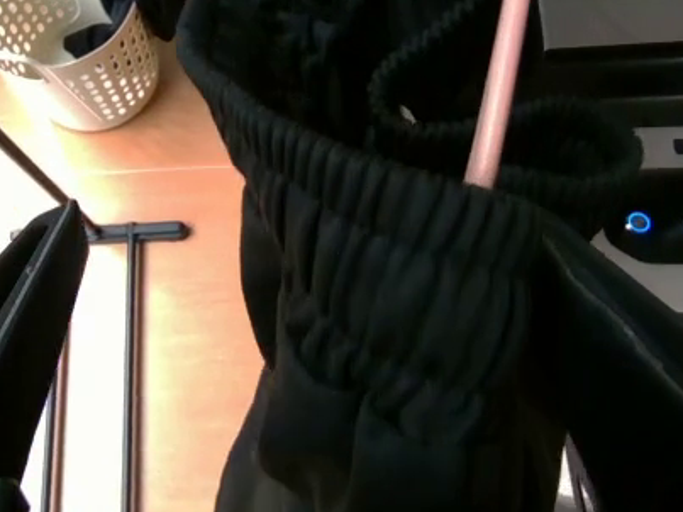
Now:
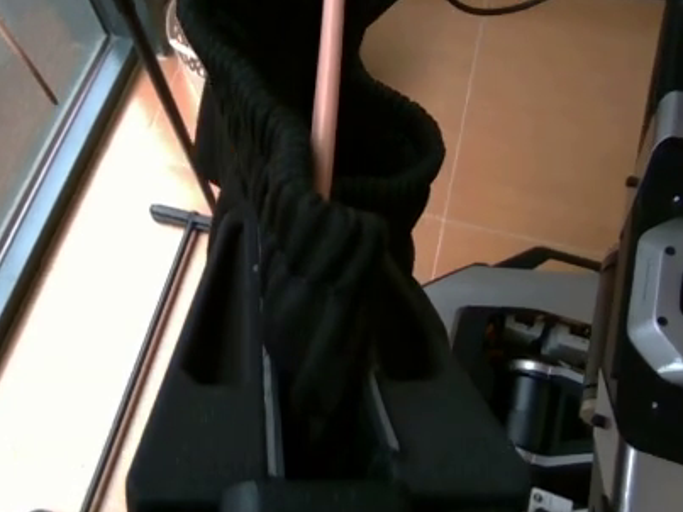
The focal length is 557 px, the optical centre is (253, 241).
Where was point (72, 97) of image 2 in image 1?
out of view
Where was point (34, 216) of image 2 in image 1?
out of view
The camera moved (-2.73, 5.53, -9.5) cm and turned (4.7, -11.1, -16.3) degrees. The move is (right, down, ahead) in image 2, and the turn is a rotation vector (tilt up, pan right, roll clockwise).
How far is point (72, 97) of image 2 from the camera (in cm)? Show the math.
In image 1: out of view, so can't triangulate
Depth by eye ≈ 158.9 cm
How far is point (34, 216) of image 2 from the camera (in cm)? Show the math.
In image 1: out of view, so can't triangulate
Depth by eye ≈ 145.1 cm
